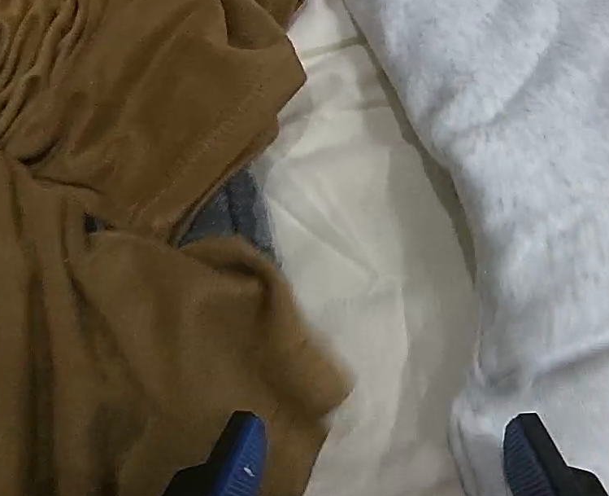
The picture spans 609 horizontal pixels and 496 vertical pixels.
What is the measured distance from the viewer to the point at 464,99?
18.2 cm

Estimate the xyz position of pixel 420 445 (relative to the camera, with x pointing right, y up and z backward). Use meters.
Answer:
(0.036, -0.063, -0.148)

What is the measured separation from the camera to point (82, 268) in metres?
0.163

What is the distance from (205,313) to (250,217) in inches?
1.63

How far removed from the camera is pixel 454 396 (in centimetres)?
15.2

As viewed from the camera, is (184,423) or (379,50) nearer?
(184,423)

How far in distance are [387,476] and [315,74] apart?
158mm

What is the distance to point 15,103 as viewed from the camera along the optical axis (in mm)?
184

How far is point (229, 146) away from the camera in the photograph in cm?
17.7

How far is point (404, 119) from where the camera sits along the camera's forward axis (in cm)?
19.9

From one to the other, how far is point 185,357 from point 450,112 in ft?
0.421

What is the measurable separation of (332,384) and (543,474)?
0.084m

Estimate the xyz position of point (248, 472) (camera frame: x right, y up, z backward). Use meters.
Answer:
(-0.013, -0.045, -0.094)

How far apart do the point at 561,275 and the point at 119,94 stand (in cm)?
17.8

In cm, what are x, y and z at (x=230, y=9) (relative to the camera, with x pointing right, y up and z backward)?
(-3.4, 10.1, -19.4)

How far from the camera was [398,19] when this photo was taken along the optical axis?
207 millimetres

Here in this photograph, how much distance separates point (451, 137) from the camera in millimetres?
175

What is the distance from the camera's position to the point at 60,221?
0.568 ft

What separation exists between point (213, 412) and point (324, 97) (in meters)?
0.129
